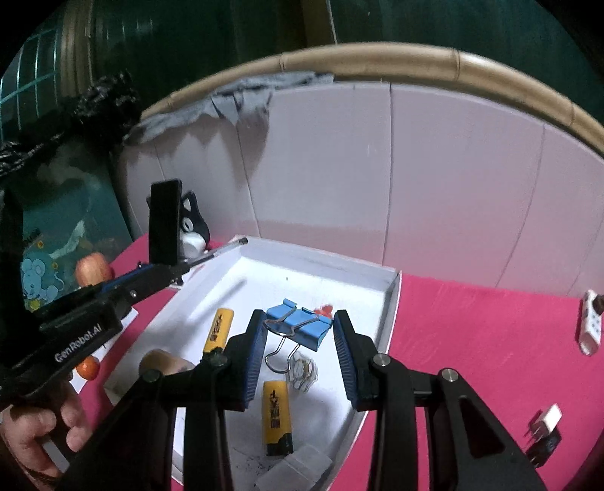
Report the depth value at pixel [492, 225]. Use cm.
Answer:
21.8 cm
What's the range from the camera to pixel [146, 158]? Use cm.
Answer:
36.0 cm
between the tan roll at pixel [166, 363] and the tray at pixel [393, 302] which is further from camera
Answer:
The tray
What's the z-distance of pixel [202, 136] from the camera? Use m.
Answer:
0.295 m
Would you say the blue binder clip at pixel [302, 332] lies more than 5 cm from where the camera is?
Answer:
Yes
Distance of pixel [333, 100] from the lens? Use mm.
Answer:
213 mm
